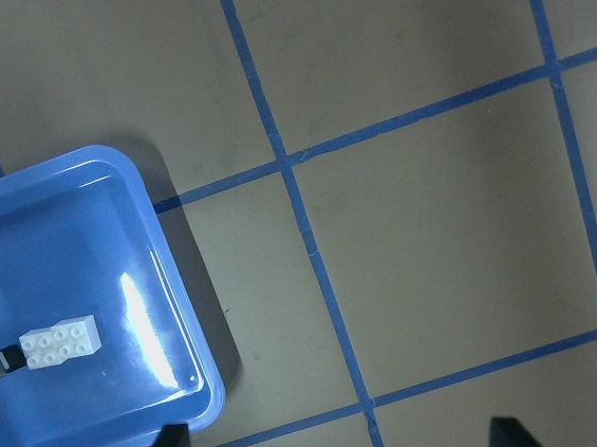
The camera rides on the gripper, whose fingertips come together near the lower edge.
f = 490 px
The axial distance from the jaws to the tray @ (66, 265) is 11.6 inches.
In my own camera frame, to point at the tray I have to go up.
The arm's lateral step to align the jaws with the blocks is 9.0 inches to the left.
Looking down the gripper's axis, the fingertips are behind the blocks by 11.0 inches.
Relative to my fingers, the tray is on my left.
